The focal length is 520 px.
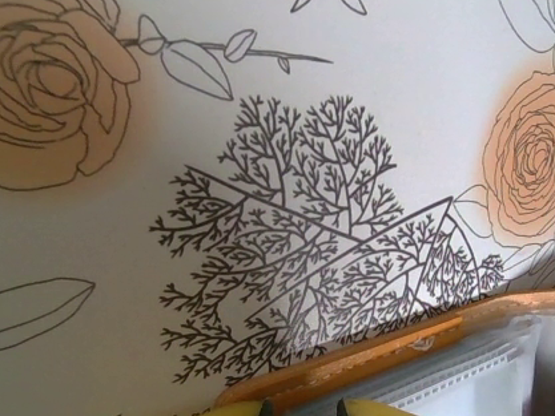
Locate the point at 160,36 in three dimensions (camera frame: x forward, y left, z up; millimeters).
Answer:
(73, 16, 24)

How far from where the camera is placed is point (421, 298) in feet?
0.357

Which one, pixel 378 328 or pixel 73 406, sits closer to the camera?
pixel 73 406

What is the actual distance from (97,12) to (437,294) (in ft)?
0.277

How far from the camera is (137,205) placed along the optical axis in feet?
0.249

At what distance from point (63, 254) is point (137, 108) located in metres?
0.023

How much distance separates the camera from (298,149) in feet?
0.286

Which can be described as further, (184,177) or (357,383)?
(357,383)

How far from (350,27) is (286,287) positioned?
4.6cm

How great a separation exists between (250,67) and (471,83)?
49 mm

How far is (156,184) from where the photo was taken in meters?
0.077

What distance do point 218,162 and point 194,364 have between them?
3.4cm

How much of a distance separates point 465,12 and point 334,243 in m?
0.050

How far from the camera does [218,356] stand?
0.088m

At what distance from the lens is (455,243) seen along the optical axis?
0.363ft

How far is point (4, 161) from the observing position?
67 mm

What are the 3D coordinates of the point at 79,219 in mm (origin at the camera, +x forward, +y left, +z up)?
(72, 27, -2)

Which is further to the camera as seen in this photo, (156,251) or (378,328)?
(378,328)

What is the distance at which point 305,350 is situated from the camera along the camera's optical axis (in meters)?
0.097

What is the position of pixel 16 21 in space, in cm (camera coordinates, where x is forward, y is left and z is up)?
(6.4, 3.2, 2.3)

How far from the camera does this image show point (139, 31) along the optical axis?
0.234 feet
